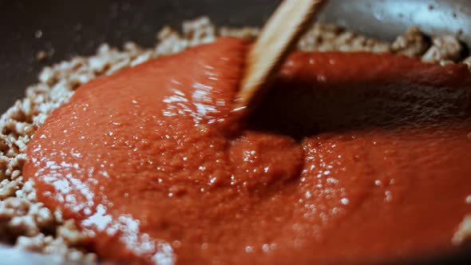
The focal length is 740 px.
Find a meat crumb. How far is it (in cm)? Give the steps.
Position in the image: (444, 49)
Endpoints: (422, 57), (461, 44)
Apparent size = sqrt((461 - 422)^2 + (57 - 44)^2) = 41 px
True size: about 2.1 cm
Distance from the camera = focal length * true size / apparent size = 740 * 2.1 / 41 = 37.9 cm
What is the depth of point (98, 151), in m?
0.327
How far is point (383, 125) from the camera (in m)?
0.343
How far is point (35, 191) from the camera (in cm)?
32.2
